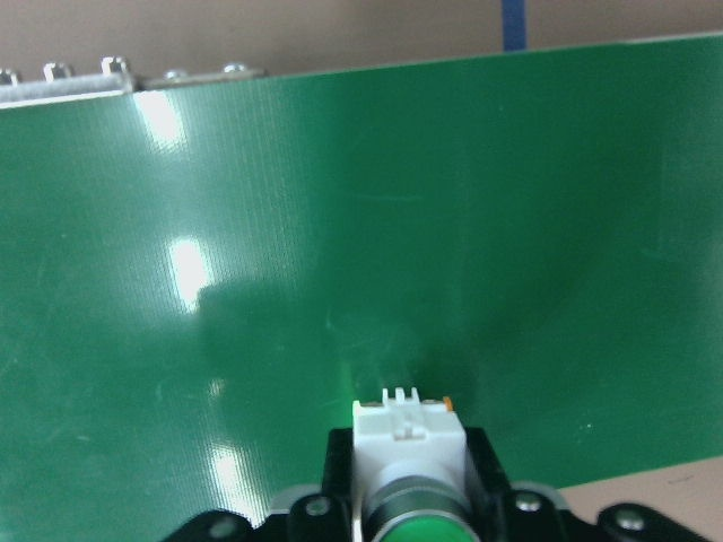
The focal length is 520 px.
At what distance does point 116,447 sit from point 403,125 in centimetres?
13.3

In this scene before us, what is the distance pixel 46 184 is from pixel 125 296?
0.036m

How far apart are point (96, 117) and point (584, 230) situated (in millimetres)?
145

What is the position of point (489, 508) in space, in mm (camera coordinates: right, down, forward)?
(28, 56, 121)

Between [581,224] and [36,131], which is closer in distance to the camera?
[36,131]

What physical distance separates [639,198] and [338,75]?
0.102m

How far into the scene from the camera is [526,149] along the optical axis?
6.10 inches

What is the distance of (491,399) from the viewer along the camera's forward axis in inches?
7.01

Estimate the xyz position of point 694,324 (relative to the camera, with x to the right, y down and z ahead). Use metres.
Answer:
(0.113, 0.020, 0.181)

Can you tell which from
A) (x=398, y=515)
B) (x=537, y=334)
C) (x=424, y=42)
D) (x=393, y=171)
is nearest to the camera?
(x=398, y=515)

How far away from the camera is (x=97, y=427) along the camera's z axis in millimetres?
162

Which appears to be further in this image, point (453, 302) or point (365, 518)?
point (453, 302)

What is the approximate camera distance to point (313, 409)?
0.170 m

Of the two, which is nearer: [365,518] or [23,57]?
[365,518]

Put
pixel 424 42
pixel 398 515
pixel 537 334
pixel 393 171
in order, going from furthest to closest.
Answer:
pixel 424 42
pixel 537 334
pixel 393 171
pixel 398 515

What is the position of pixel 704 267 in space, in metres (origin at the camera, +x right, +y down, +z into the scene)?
(0.113, 0.000, 0.175)

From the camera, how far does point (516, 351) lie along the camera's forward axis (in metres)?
0.174

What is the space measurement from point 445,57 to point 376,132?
0.273ft

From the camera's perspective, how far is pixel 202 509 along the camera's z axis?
17.5cm

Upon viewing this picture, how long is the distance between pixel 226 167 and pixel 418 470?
3.78 inches

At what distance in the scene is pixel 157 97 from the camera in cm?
13.5

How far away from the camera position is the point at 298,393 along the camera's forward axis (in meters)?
0.167

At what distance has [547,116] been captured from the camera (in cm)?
15.3
